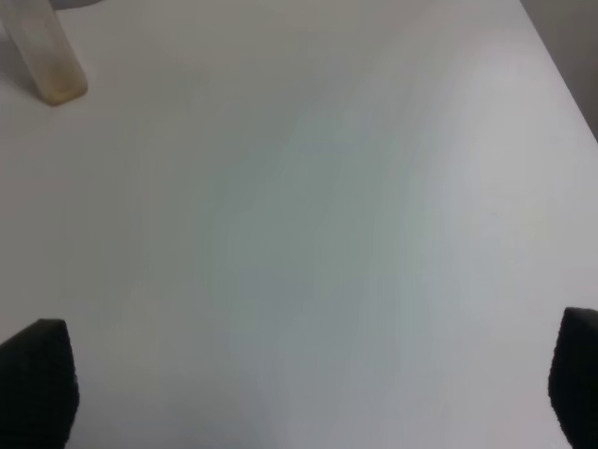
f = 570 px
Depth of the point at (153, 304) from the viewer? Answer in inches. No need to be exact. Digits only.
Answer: 17
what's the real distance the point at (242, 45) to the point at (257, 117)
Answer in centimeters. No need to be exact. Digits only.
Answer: 12
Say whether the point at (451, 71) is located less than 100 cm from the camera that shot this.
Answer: yes
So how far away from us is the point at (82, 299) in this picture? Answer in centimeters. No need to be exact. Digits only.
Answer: 43
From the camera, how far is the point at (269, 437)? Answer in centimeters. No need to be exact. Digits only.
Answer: 37
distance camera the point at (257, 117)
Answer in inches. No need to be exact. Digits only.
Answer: 22
